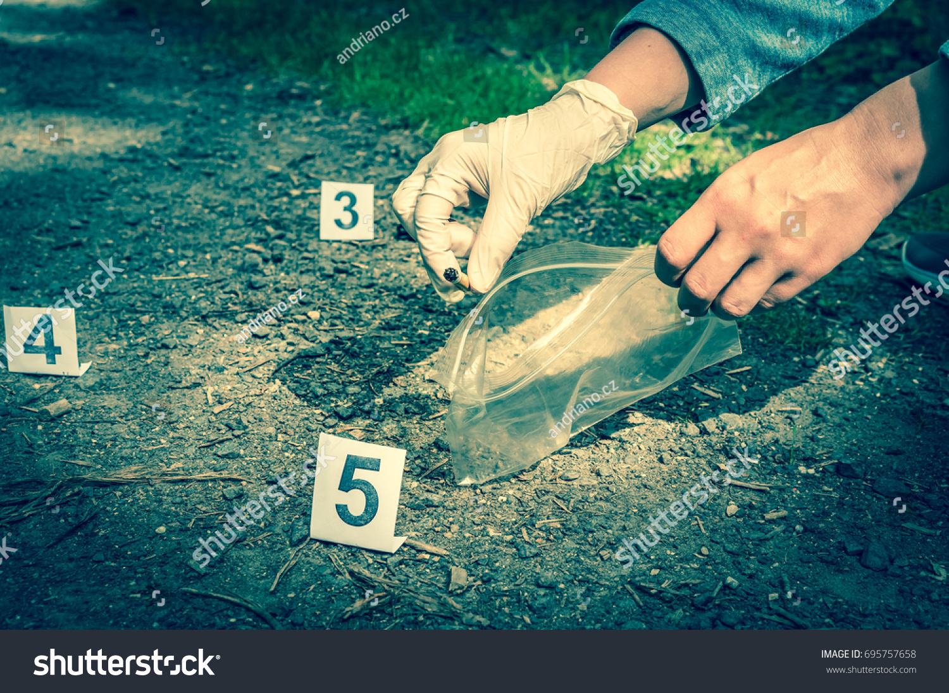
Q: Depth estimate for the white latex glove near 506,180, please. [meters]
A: 0.567 meters
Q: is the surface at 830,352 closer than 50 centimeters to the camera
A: no
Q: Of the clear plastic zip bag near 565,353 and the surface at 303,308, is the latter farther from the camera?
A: yes
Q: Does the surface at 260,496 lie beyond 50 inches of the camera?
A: no
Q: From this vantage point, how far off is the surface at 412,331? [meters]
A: 0.674 meters
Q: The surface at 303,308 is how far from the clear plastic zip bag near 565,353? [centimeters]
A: 22.7 centimeters
